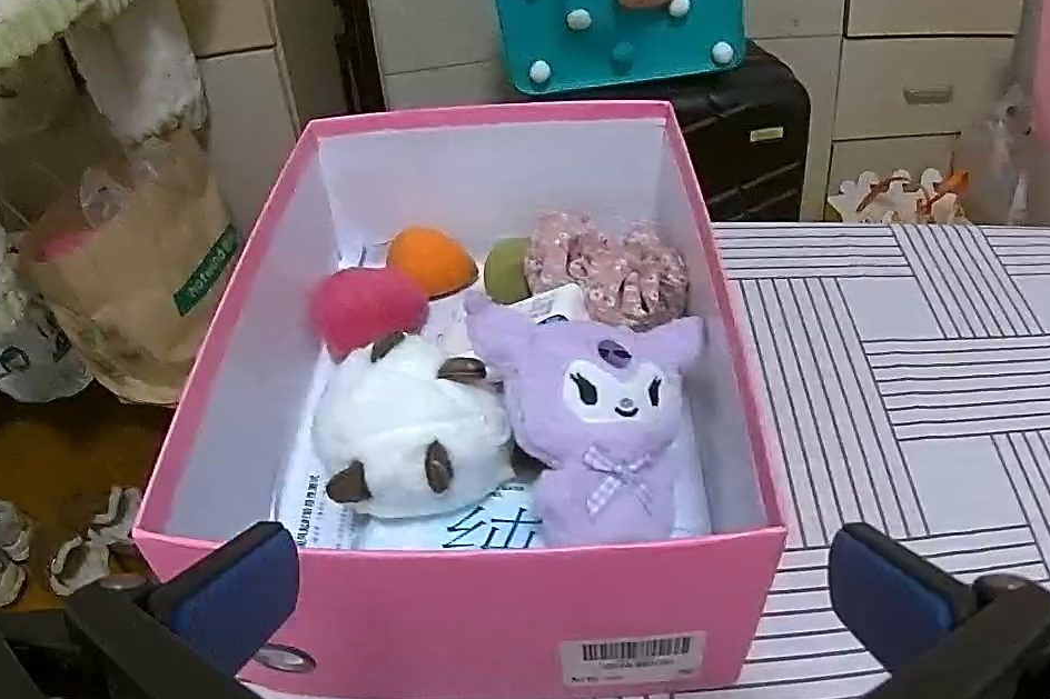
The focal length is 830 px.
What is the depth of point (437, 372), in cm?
33.2
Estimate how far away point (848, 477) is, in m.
0.376
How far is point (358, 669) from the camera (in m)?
0.281
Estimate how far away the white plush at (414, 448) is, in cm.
33.9
